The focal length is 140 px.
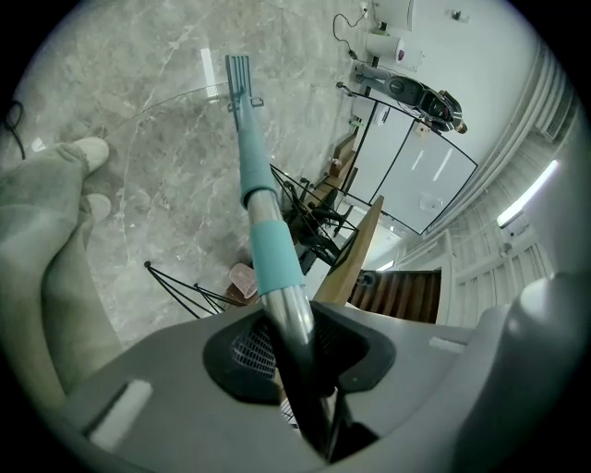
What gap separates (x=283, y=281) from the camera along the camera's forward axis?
3.81 inches

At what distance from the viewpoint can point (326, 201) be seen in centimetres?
118.3

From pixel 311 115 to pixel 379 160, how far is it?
2.042m

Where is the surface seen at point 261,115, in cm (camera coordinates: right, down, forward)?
(-17.3, -62.1, 58.3)

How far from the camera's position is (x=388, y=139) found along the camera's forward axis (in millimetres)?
1902

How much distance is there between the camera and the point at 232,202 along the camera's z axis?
2.553 ft

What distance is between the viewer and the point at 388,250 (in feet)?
12.540

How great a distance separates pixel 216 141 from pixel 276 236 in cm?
63.3

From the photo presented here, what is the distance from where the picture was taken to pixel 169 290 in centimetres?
42.0

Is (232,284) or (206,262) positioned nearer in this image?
(206,262)

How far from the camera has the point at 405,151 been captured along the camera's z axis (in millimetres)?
1137

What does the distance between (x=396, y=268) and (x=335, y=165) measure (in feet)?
10.396

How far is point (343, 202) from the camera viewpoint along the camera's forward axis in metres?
3.670

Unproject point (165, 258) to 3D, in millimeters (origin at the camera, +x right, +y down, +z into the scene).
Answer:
(-625, 115, 527)

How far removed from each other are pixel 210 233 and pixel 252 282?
21.67 inches

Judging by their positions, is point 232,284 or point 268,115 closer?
point 268,115

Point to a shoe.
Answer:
(89, 152)

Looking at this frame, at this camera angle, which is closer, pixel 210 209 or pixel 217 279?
pixel 210 209
